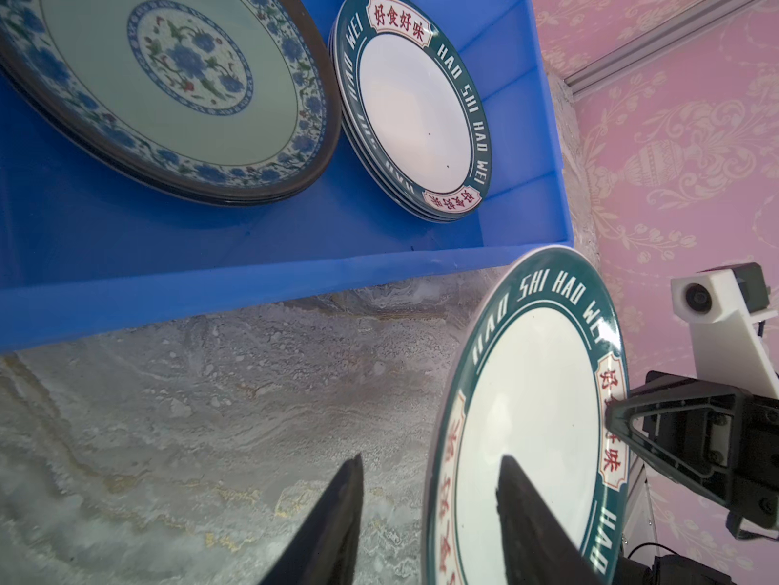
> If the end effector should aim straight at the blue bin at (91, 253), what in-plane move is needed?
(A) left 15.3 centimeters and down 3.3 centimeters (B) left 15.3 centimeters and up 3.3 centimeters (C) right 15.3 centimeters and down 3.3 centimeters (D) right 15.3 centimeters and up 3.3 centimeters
B
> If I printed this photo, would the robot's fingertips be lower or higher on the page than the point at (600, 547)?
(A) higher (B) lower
A
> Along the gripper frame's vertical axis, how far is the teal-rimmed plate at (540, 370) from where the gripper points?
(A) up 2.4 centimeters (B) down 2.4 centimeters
B
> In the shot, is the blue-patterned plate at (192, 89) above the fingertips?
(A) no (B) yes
B
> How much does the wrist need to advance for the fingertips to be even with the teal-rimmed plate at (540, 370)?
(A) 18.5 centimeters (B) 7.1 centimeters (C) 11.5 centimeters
B
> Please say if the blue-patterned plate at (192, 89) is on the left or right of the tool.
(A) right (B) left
B
